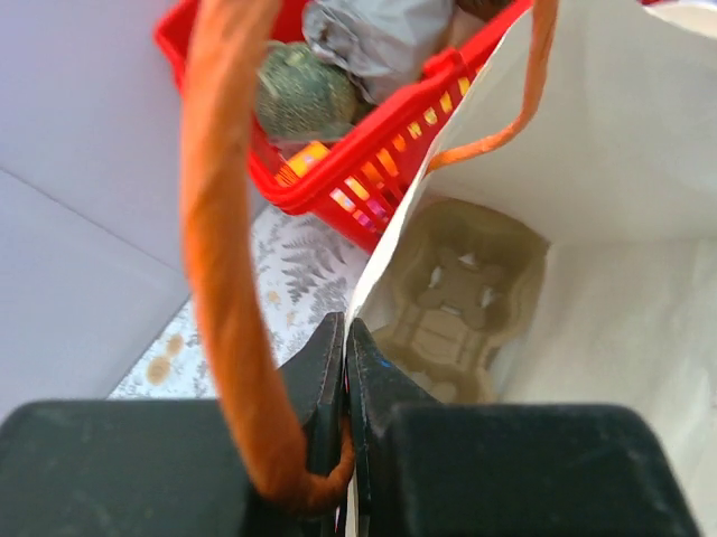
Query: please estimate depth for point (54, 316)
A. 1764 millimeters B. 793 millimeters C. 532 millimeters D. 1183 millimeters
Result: C
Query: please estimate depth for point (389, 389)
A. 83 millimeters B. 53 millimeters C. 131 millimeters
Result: A
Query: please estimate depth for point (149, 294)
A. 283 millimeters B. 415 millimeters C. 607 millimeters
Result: C
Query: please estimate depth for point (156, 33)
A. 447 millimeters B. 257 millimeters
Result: A
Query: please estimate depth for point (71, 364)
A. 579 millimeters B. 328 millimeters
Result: A
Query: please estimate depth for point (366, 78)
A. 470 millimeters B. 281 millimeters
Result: A
